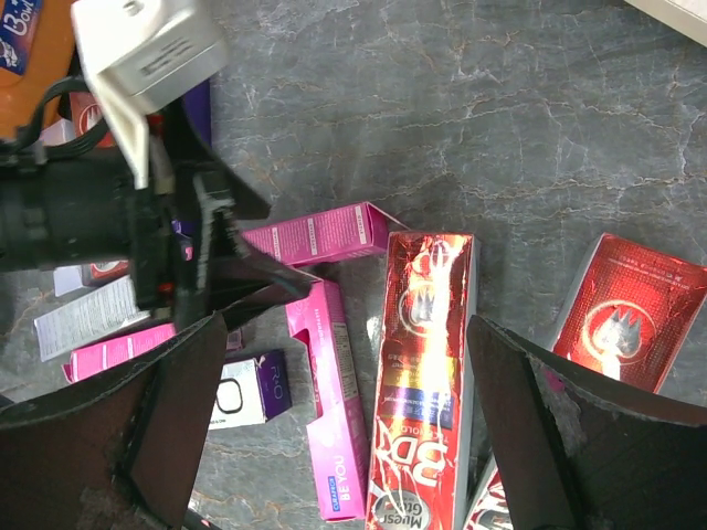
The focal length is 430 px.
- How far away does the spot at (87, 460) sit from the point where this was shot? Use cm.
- ~7.1cm
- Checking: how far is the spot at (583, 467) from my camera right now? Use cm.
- ~7.6cm
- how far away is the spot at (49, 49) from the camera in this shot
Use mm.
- ~426mm
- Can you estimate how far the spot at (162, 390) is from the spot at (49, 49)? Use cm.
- ~48.4cm
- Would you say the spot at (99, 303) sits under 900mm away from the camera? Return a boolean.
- true
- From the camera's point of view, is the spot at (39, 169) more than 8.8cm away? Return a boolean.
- true
